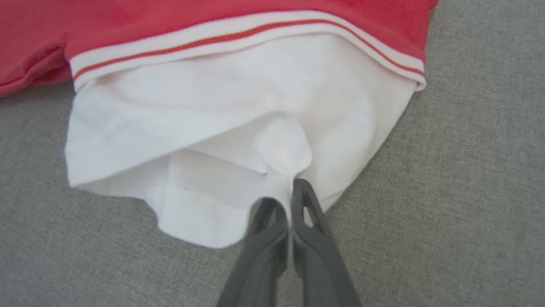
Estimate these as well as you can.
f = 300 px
**dist the spot at pixel 363,87 to the white sleeve located at 226,115?
Options: 3.1 centimetres | 5.5 centimetres**
5.5 centimetres

**how far apart the spot at pixel 363,115 and the spot at pixel 508,71
Options: 5.5 centimetres | 2.2 centimetres | 8.6 centimetres | 3.5 centimetres**
8.6 centimetres

**Let me know the depth of the white sleeve located at 226,115.
Options: 16.9 centimetres | 10.5 centimetres | 27.1 centimetres**
10.5 centimetres

**how far is it the spot at pixel 278,161 to the spot at pixel 146,187
Options: 3.6 centimetres | 5.5 centimetres**
5.5 centimetres

